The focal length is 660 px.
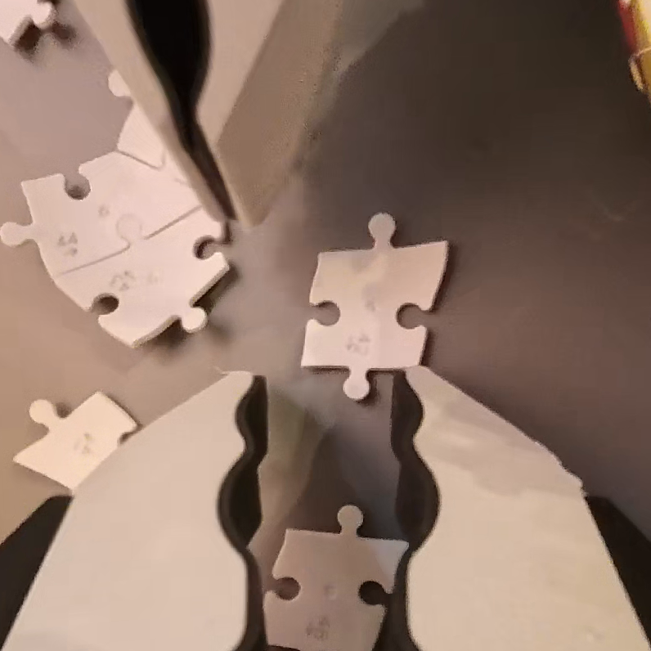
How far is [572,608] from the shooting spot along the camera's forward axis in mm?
71

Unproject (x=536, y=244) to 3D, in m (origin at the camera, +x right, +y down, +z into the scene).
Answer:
(0.045, -0.015, 0.146)

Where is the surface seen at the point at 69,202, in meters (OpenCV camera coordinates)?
(-0.059, -0.026, 0.159)

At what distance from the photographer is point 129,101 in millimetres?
164

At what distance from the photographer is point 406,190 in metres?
0.15

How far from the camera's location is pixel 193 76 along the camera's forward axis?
109 mm

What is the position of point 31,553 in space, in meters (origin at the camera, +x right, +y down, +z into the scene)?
(-0.037, 0.029, 0.080)

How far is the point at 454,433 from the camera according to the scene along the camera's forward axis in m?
0.10

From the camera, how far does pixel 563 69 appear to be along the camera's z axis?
0.495 ft

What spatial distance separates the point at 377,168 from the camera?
0.502 feet

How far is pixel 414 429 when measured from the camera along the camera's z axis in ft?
0.36

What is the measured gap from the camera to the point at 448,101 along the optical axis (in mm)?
153
